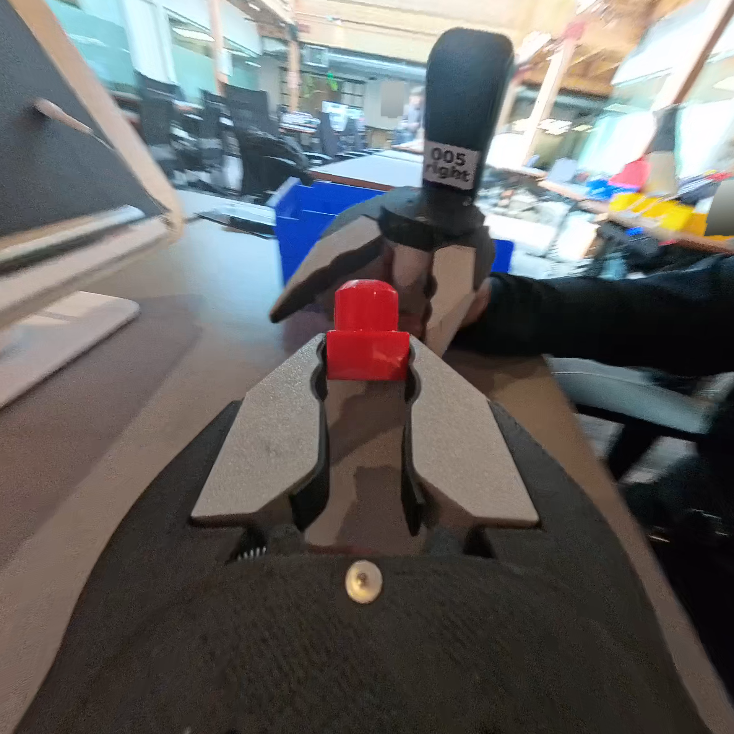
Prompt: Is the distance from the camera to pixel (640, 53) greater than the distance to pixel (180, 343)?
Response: yep

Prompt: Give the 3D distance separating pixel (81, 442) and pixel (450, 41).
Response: ~30.8 cm

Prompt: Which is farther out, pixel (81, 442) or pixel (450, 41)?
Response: pixel (81, 442)

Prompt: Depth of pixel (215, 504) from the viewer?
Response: ~6.5 cm

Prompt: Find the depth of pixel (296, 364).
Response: ~10.9 cm

